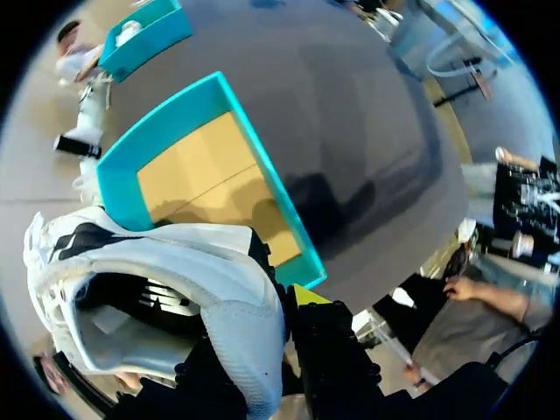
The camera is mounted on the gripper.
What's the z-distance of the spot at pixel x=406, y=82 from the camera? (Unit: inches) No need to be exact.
Approx. 15 in.
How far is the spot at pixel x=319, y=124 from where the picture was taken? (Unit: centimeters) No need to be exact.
Approx. 38 cm.
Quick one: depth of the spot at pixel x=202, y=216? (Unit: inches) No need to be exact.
Approx. 15 in.
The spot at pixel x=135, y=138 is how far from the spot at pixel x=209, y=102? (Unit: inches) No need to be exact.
Approx. 6 in.
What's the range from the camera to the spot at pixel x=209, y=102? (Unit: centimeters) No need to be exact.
Approx. 29 cm.
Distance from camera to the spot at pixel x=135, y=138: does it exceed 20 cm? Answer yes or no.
Yes.
